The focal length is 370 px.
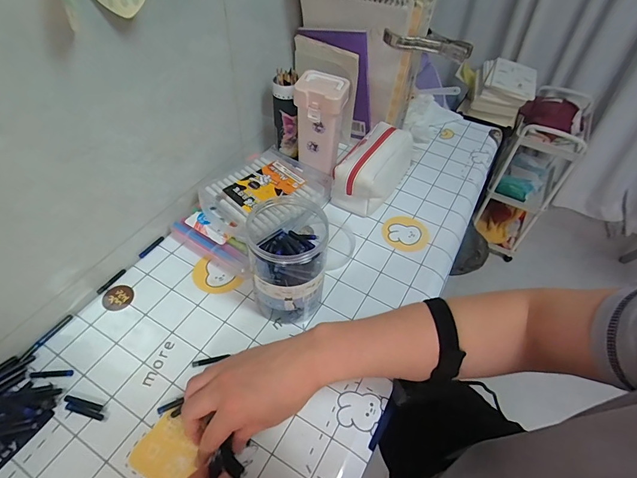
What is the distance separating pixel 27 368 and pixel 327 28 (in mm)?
694

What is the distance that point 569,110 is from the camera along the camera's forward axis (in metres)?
1.31

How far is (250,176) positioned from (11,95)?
0.35 metres

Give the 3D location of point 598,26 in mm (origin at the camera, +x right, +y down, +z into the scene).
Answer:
(1339, -1018, 1772)

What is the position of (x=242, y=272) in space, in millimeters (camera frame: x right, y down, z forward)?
(-112, 49, 545)

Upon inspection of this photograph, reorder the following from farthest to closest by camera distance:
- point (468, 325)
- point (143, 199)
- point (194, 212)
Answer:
point (194, 212) → point (143, 199) → point (468, 325)

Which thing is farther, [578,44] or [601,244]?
[578,44]

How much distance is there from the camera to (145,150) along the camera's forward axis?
1.670 feet

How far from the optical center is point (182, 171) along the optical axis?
591 mm

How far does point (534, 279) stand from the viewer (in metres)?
1.66

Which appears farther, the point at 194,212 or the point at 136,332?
the point at 194,212

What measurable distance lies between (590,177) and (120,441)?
1.95 meters

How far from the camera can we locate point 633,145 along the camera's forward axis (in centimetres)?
153.1

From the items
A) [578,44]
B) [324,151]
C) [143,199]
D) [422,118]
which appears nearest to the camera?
[143,199]

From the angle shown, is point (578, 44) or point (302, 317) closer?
point (302, 317)

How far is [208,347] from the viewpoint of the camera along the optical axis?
1.597ft

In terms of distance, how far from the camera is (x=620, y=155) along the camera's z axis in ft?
5.16

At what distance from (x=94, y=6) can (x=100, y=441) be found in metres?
0.45

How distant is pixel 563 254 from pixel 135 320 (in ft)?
5.78

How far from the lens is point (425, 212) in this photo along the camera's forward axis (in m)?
0.69

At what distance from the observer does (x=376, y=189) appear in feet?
2.05

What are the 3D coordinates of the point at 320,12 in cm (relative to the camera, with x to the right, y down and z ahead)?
(0.4, -40.0, 65.5)

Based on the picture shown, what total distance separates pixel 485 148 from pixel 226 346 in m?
0.71
